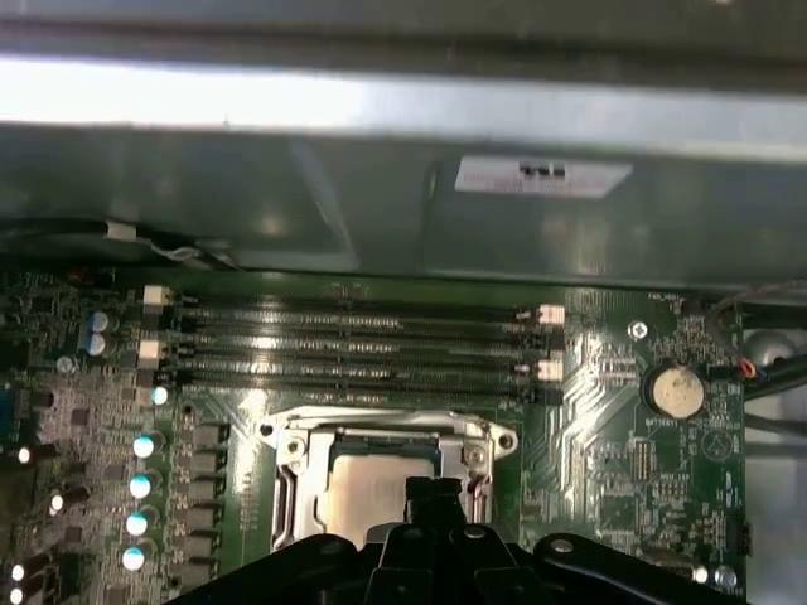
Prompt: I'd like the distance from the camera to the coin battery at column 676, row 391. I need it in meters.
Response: 0.193 m

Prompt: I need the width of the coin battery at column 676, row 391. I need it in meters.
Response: 0.021 m

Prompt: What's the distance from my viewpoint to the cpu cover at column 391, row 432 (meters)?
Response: 0.194 m

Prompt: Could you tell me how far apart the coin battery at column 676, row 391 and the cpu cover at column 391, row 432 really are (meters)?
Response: 0.112 m

